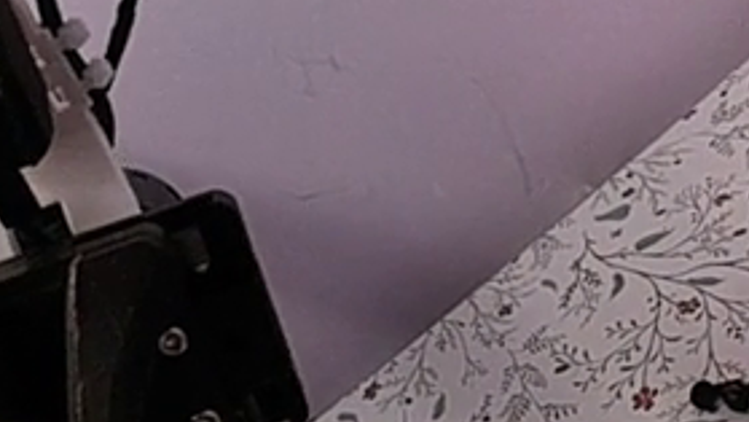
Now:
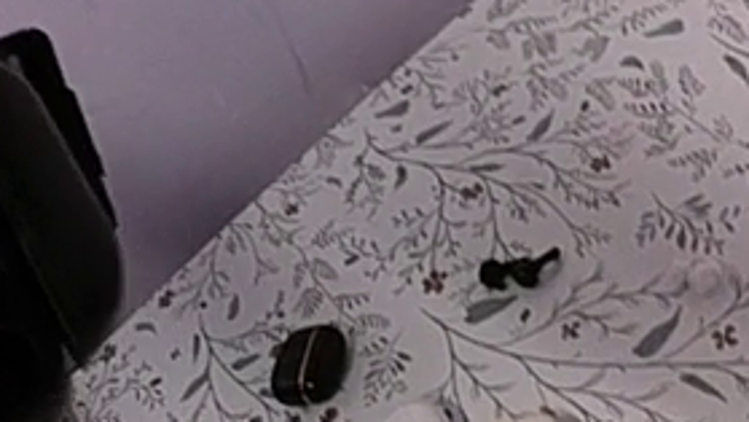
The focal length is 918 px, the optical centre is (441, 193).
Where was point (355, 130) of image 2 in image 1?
[574, 232]
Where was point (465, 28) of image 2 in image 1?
[689, 131]
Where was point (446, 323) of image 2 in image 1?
out of view
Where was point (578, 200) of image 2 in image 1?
out of view
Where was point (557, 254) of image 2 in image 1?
out of view
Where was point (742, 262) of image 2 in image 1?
out of view
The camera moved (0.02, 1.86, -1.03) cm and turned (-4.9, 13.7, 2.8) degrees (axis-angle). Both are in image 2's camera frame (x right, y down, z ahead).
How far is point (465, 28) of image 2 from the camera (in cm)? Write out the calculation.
Same point in image 1: (689, 131)
Lens distortion: small
Corrected for the turn = (689, 131) rotated by (4.9, -13.7, -2.8) degrees = (460, 48)
Disparity in y = 48 - 28 = 20 px
Pixels from centre = 48 - 193 = -145 px
Depth = (focal length · move down - pixels from centre · move ahead) / disparity = (918 · 1.86 - (-145) · (-1.03)) / 20 = (1707.48 - 149.35) / 20 = 1558.13 / 20 = 77.9 cm
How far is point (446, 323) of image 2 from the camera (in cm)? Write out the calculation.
Same point in image 1: out of view, so can't triangulate
Depth ≈ 53.2 cm
